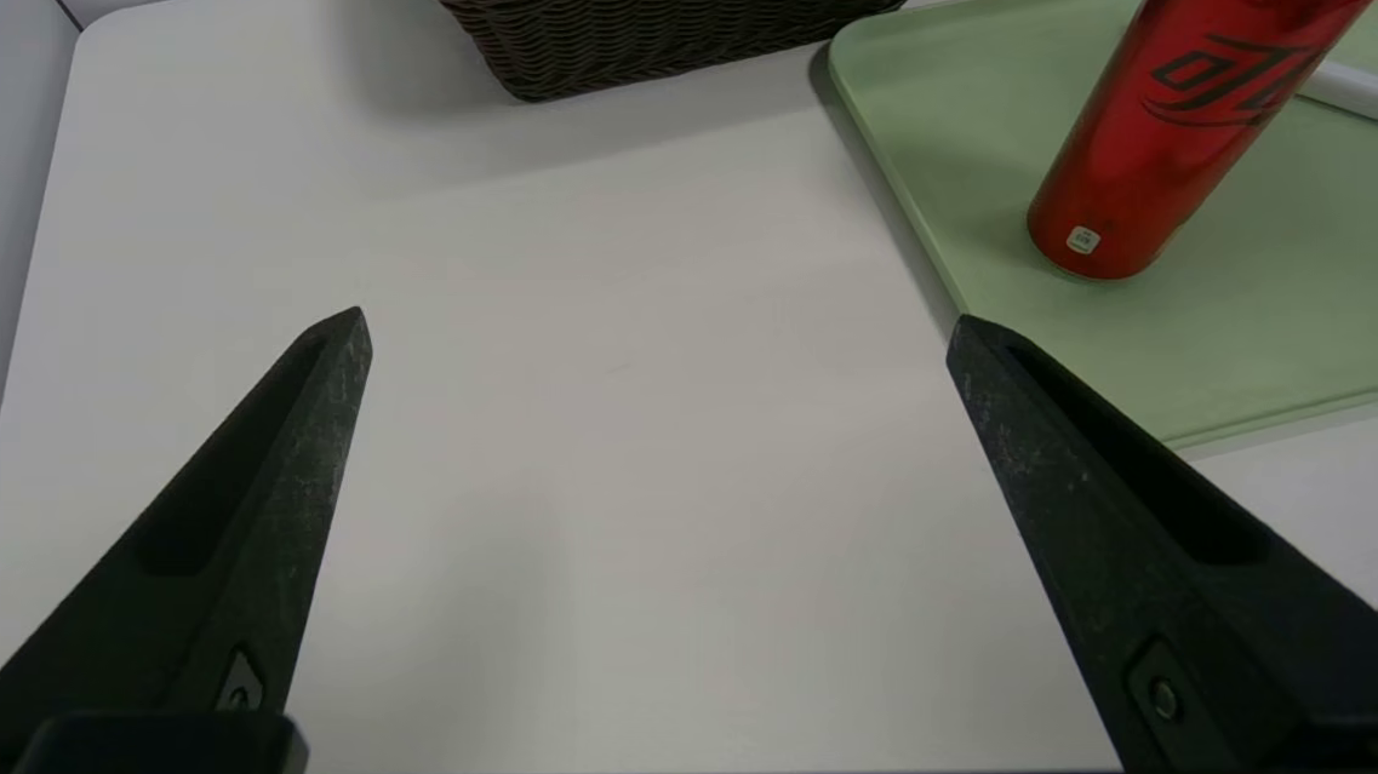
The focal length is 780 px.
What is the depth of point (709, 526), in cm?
30.2
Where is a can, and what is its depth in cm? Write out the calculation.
Location: (1171, 113)
Endpoints: (1130, 21), (1262, 131)
Span in pixels = √((1262 - 1130)² + (131 - 21)²) = 172 px
True span ≈ 5.8 cm
Distance from the camera = focal length · true span / span in pixels = 780 · 5.8 / 172 = 26.3 cm
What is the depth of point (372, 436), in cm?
33.3
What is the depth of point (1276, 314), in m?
0.328
